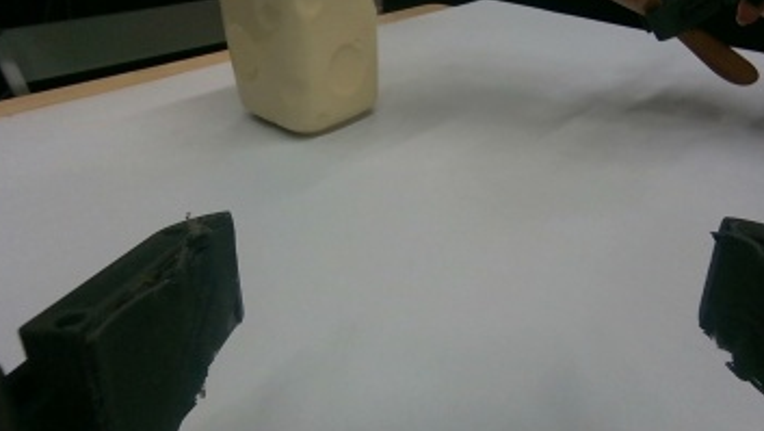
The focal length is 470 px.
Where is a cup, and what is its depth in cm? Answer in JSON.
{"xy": [297, 37], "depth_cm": 27.9}
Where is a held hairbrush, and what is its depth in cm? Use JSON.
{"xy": [715, 53], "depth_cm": 32.1}
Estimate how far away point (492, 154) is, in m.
0.314
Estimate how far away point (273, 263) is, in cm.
22.1
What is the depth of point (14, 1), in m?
1.313
